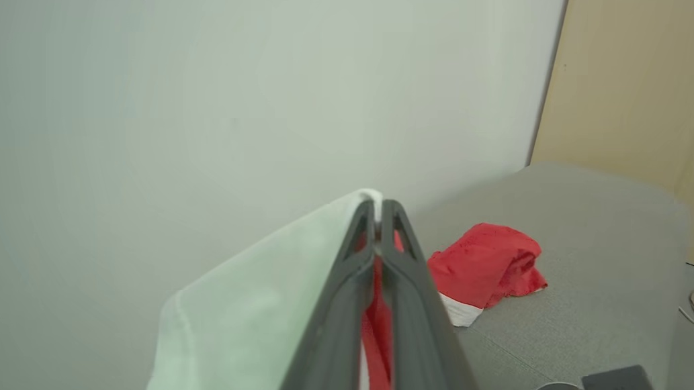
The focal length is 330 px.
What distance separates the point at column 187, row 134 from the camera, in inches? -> Approximately 20.2 inches.
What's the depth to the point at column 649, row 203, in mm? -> 895 millimeters, roughly.
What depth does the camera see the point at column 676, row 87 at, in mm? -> Approximately 1036 millimeters.
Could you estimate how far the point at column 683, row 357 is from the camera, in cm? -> I'd say 78.7 centimeters.
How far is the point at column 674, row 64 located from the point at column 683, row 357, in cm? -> approx 97.6 centimeters
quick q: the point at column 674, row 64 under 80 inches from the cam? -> yes
